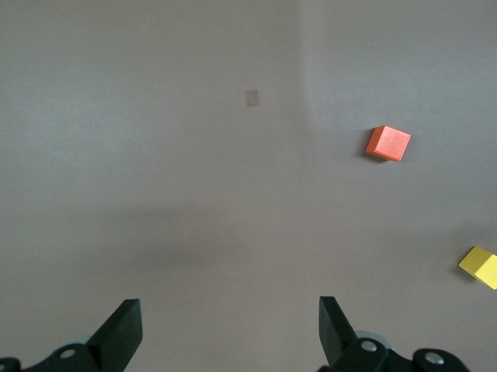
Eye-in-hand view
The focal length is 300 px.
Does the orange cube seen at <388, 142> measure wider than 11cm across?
No
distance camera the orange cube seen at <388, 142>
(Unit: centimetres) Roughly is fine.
Approximately 52cm.
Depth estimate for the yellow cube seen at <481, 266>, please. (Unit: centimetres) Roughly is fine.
Depth: 54cm.
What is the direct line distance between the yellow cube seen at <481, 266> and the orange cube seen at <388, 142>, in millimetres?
It's about 286mm.
